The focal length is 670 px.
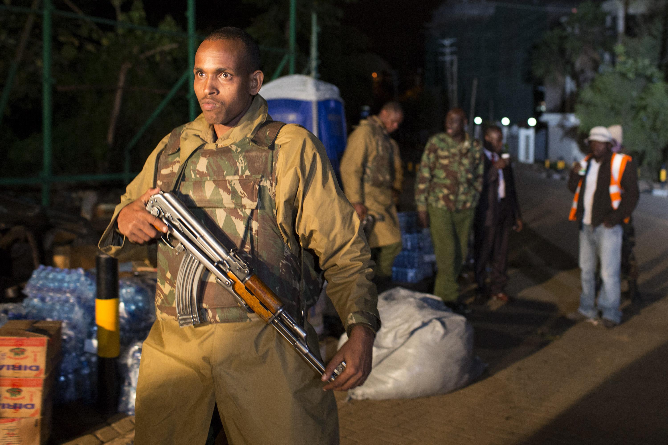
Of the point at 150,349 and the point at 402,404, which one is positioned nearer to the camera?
the point at 150,349

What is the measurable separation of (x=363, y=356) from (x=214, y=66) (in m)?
1.01

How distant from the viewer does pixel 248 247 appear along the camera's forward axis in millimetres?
2084

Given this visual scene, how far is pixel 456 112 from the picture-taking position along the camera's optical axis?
6.52 meters

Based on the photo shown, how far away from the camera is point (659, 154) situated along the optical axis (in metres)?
26.3

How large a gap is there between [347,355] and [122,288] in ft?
9.88

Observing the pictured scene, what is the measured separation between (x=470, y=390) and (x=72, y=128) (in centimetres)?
1200

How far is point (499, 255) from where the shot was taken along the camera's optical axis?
7293 mm

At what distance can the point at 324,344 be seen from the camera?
527 centimetres

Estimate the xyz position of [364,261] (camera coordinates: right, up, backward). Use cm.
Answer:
(9, -12, -204)

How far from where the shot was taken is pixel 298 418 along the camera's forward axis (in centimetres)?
201

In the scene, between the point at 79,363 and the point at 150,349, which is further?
the point at 79,363

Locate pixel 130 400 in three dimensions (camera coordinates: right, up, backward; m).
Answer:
(-1.26, -1.10, -4.12)

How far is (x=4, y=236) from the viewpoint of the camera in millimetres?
6051

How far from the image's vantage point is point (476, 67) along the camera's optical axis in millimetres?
67562

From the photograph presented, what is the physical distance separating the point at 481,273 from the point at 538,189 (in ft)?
56.7

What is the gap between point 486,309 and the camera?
702 centimetres

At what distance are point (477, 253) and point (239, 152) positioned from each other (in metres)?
5.59

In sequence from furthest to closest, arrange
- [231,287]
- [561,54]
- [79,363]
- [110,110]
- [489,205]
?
1. [561,54]
2. [110,110]
3. [489,205]
4. [79,363]
5. [231,287]

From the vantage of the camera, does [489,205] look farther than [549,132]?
No

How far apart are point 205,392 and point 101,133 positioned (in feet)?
40.0

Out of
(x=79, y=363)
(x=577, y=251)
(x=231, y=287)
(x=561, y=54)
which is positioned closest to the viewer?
(x=231, y=287)

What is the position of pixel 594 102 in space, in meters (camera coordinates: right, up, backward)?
(11.62, 5.36, -29.64)
